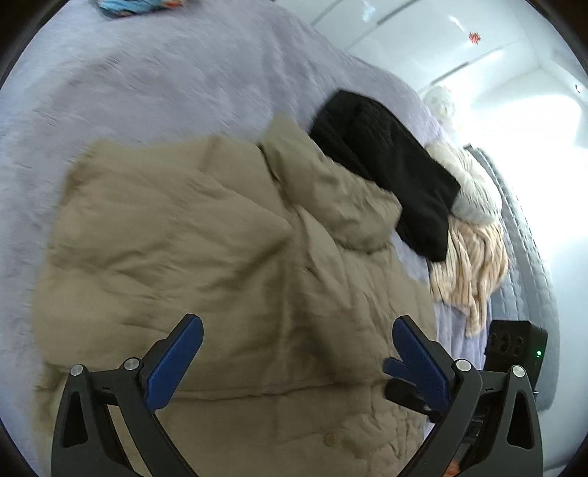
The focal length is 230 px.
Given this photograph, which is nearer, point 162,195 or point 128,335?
point 128,335

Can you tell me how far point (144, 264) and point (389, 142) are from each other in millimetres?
483

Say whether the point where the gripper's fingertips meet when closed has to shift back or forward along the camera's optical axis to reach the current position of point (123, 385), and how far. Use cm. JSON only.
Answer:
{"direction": "back", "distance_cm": 8.2}

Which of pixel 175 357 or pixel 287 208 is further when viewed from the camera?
pixel 287 208

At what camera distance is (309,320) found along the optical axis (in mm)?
190

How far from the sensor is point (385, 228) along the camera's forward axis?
310mm

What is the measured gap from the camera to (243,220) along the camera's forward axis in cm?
17.7

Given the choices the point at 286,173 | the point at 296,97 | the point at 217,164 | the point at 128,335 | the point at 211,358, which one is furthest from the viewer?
the point at 296,97

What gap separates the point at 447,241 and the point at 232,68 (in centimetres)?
63.0

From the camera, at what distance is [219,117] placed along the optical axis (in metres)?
0.25

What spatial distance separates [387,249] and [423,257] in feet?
0.82

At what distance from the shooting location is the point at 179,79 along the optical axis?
0.720 ft

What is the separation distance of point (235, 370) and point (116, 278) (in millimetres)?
100

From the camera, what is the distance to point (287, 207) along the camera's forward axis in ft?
0.79

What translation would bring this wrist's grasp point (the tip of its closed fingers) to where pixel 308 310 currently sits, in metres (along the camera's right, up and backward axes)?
(0.012, -0.016, -0.061)

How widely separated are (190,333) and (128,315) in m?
0.06

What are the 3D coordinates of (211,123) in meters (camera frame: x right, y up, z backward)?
(-0.103, 0.160, -0.237)

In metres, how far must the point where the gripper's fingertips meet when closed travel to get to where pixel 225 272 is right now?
0.06

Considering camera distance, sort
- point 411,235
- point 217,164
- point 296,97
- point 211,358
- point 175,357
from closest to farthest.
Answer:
point 175,357 → point 211,358 → point 217,164 → point 296,97 → point 411,235

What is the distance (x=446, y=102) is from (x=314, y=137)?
1834mm

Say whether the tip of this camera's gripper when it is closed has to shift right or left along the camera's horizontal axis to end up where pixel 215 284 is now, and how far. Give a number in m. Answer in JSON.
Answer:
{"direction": "left", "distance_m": 0.054}

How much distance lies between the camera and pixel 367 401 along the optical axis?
0.741 ft

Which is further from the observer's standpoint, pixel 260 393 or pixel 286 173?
pixel 286 173

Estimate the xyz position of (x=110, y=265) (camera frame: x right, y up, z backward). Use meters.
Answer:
(-0.115, -0.008, -0.108)

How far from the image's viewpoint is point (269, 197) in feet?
0.72

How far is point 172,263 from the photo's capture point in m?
0.13

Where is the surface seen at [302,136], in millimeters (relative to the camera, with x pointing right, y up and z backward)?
(9, 136, -243)
